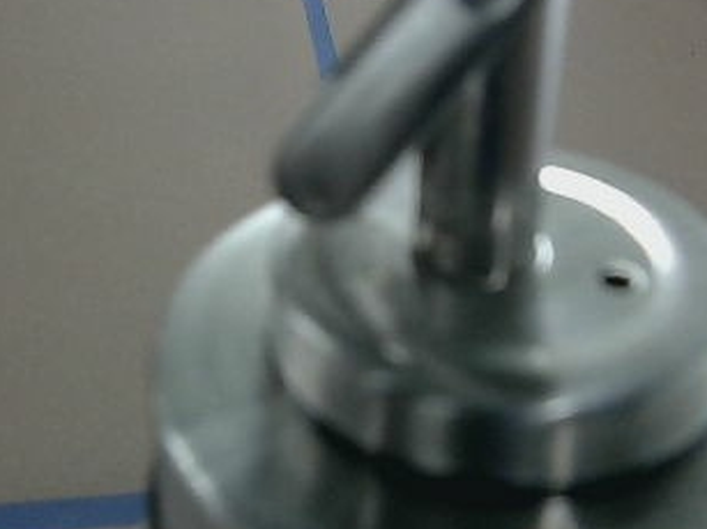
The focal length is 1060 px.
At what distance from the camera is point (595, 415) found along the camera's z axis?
0.13 m

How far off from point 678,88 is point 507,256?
359 mm

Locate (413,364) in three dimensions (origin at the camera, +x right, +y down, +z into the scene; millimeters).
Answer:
(7, 12, 135)

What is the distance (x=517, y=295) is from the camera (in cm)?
14.3

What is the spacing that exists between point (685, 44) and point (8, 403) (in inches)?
14.22

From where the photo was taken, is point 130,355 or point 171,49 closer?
point 130,355

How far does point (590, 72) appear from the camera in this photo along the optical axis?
48.2 cm

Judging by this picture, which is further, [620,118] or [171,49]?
[171,49]

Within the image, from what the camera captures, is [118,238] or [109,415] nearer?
[109,415]

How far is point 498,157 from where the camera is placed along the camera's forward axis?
0.447ft

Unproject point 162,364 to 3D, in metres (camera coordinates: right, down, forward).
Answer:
(-0.027, 0.014, 0.152)

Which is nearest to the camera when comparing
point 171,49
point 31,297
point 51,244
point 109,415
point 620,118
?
point 109,415

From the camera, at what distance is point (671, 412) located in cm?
13.5

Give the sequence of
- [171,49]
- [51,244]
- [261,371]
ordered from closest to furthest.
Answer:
[261,371] < [51,244] < [171,49]

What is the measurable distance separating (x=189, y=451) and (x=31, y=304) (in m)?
0.21

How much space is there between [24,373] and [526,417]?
0.22 meters

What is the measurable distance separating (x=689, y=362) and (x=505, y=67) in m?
0.04

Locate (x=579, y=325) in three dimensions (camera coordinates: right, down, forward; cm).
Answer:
(2.9, 0.8, 13.9)

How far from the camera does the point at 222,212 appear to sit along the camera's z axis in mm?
381

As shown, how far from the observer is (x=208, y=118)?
0.44 metres

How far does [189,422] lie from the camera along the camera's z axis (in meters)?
0.15

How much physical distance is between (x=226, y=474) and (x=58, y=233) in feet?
0.80

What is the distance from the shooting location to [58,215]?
0.38m
